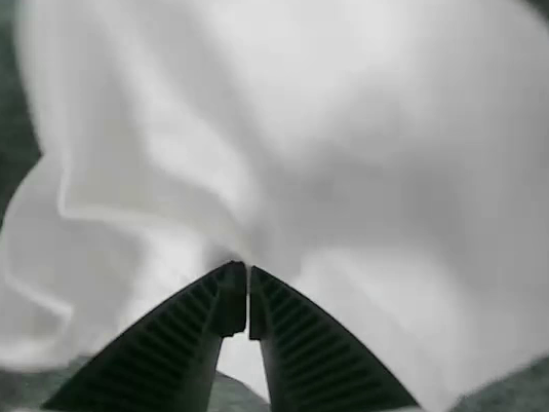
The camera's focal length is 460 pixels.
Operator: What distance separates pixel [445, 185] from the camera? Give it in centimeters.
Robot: 14.0 centimeters
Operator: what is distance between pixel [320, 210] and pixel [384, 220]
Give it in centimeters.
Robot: 2.0 centimeters
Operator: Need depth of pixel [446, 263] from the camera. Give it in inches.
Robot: 6.2 inches
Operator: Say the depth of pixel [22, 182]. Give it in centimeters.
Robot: 14.4 centimeters
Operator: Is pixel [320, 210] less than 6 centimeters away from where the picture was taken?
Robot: no
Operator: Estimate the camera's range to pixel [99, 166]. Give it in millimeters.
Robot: 137 millimeters
